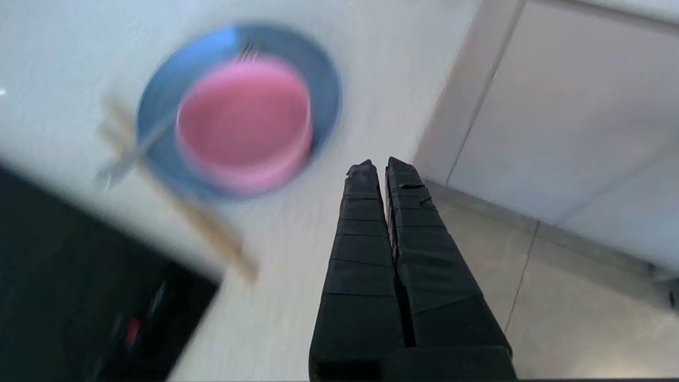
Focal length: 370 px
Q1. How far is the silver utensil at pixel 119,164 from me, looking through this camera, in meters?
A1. 0.368 meters

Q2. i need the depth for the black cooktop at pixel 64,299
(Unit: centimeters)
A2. 32.3 centimeters

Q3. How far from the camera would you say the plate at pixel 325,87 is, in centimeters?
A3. 35.8 centimeters

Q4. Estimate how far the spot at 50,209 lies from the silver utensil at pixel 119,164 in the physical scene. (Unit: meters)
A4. 0.074 meters

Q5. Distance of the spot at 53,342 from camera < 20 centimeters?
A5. no

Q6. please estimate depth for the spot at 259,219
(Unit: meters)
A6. 0.332 meters

